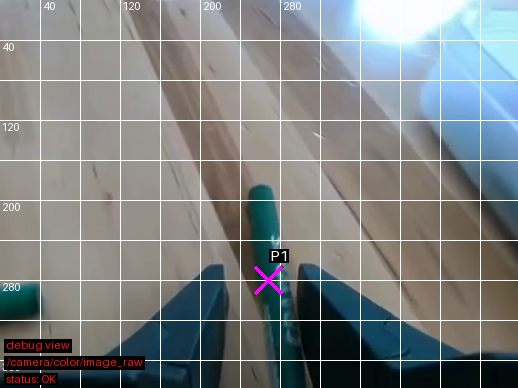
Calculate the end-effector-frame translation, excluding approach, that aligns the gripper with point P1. right by 0.3 cm, then up by 0.1 cm
